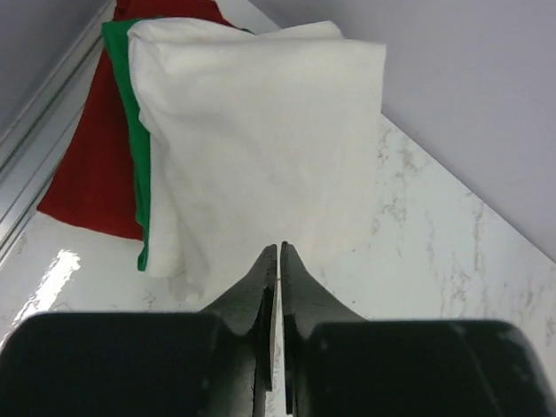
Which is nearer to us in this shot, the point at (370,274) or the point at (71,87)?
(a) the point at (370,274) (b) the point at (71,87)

(b)

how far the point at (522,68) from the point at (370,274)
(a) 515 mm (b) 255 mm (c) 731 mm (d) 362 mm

(b)

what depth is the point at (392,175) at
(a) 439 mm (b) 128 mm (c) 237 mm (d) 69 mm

(a)

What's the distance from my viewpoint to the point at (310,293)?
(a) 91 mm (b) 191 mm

(a)

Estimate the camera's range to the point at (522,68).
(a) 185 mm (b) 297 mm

(b)

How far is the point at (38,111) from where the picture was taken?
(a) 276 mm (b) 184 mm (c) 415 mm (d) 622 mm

(a)

